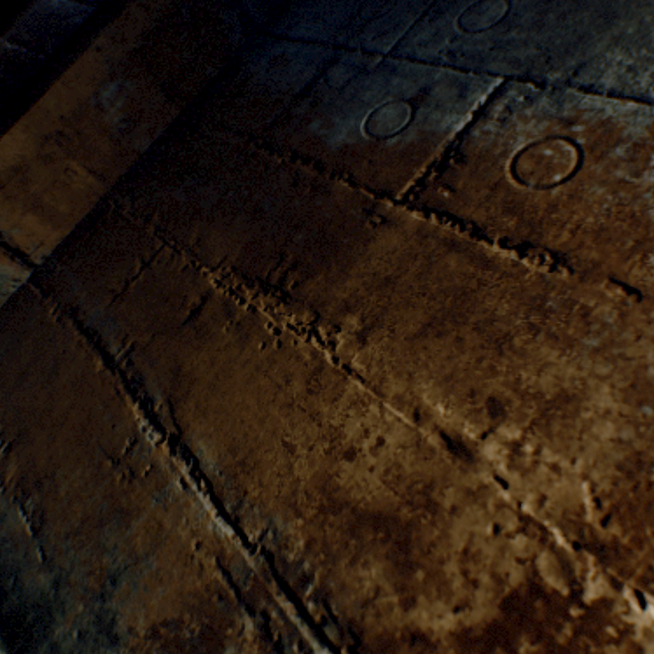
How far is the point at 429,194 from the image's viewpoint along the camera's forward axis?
1071 mm

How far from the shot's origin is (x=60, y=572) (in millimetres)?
998

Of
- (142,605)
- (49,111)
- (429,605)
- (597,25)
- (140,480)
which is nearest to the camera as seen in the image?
(429,605)

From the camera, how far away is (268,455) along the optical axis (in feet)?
3.08

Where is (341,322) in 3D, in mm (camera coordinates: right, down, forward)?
(23, -9, 1010)

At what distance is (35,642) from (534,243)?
1081 mm

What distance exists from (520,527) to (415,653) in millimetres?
205

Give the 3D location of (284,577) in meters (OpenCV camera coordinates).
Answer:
(-0.07, 0.37, 0.83)

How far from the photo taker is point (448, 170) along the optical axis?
108 centimetres

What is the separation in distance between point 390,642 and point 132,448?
0.60 meters

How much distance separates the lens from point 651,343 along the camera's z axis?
2.57 feet

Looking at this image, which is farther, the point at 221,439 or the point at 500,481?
the point at 221,439

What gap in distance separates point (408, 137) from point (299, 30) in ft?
2.11

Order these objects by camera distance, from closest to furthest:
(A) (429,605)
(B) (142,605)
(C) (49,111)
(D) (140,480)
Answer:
(A) (429,605) → (B) (142,605) → (D) (140,480) → (C) (49,111)

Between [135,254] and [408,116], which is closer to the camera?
[408,116]

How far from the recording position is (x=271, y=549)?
86 centimetres

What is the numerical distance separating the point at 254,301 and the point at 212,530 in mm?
442

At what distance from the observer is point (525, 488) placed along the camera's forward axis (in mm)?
758

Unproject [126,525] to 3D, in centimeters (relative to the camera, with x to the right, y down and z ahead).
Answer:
(-36, 36, 99)

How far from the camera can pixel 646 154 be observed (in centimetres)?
92

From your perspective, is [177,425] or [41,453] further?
[41,453]

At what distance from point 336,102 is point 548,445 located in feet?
3.06

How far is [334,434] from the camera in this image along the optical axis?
2.98 feet
